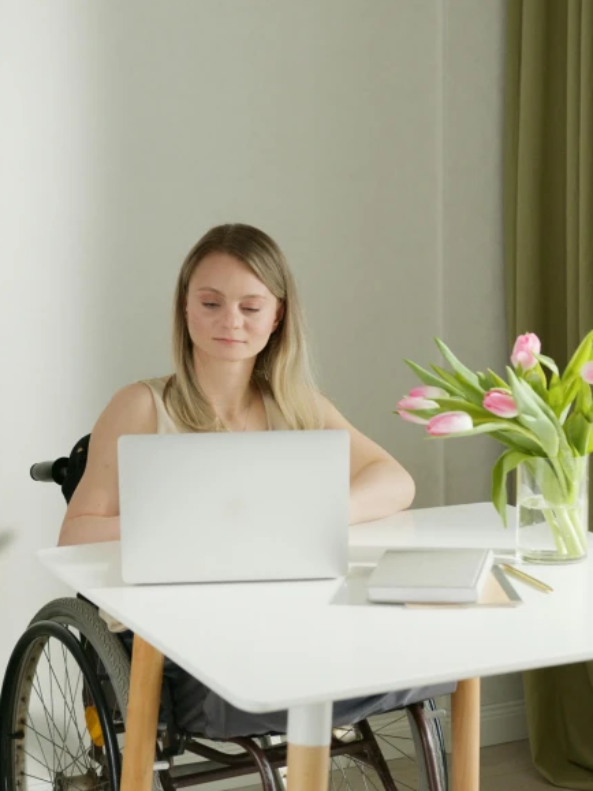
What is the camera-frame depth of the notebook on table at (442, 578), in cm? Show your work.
Edge pixels: (366, 596), (520, 596)
Real size across the line of sight ~ 19.1 cm
Size in the image = 520 - 366 = 154 px
Focal length ~ 1260 px
Depth = focal length * real size / size in the image = 1260 * 19.1 / 154 = 156.3 cm
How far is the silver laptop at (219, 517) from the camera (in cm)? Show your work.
Edge pixels: (120, 510), (348, 504)
Real size across the line of sight ~ 28.6 cm
Size in the image = sqrt((348 - 120)**2 + (510 - 504)**2) = 228 px
Depth = focal length * real size / size in the image = 1260 * 28.6 / 228 = 158.1 cm
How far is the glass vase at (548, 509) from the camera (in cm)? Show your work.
Edge pixels: (539, 459), (539, 564)
Real size across the line of sight ~ 14.4 cm
Size in the image = 564 - 459 = 105 px
Depth = focal length * real size / size in the image = 1260 * 14.4 / 105 = 172.8 cm
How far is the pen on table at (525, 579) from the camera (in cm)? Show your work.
Edge pixels: (499, 564), (551, 593)
Real size across the line of sight ~ 7.7 cm
Size in the image = sqrt((551 - 499)**2 + (593 - 564)**2) = 60 px
Depth = focal length * real size / size in the image = 1260 * 7.7 / 60 = 161.7 cm
